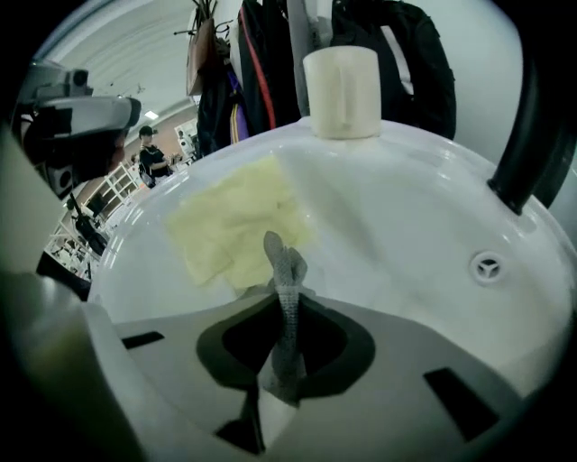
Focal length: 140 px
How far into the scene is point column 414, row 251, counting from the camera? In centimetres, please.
9.4 centimetres

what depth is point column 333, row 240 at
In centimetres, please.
16.7 centimetres

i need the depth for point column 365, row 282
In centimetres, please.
13.8 centimetres

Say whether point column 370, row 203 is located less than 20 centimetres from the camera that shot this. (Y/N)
Y

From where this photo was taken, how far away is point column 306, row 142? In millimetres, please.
155 millimetres

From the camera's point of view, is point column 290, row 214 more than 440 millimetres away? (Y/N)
N

